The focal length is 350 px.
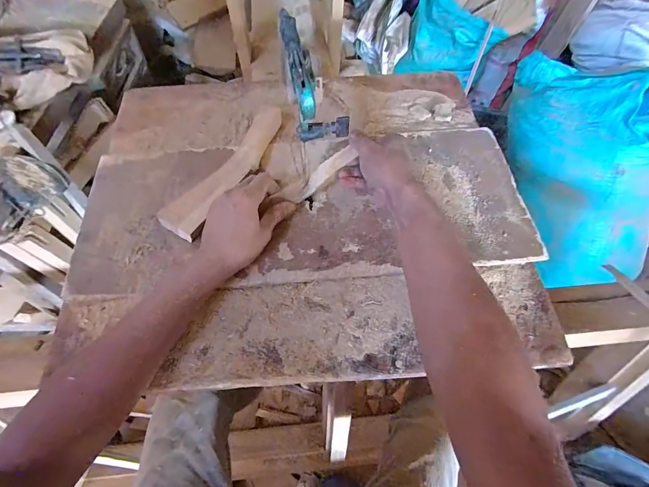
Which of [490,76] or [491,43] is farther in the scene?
[490,76]

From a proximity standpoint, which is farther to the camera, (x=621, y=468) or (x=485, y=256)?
(x=621, y=468)

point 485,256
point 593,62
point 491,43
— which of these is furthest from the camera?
point 491,43

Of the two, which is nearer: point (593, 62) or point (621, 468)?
point (621, 468)

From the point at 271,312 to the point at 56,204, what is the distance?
61.1 centimetres

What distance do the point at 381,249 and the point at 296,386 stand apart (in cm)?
79.7

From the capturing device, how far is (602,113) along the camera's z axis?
0.989 m

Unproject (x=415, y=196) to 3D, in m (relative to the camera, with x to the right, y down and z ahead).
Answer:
(0.100, -0.052, 0.393)

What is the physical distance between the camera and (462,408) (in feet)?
1.031

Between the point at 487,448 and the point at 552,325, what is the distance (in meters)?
0.205

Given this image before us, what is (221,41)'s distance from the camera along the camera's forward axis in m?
1.398

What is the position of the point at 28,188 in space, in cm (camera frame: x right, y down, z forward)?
(-60.3, -11.1, 67.2)

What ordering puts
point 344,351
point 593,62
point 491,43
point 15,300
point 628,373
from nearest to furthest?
point 344,351
point 628,373
point 15,300
point 593,62
point 491,43

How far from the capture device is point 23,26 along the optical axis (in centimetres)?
96.3

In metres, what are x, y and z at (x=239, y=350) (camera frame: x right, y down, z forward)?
(-0.100, 0.126, 0.400)

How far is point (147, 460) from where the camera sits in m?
0.536

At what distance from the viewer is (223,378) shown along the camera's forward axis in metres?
0.383

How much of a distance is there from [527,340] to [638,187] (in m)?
0.876

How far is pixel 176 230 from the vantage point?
1.464 feet

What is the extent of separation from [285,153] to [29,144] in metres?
0.564

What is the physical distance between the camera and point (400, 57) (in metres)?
1.526

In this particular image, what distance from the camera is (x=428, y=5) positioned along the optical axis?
1409mm

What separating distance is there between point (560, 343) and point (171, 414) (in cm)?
58.3
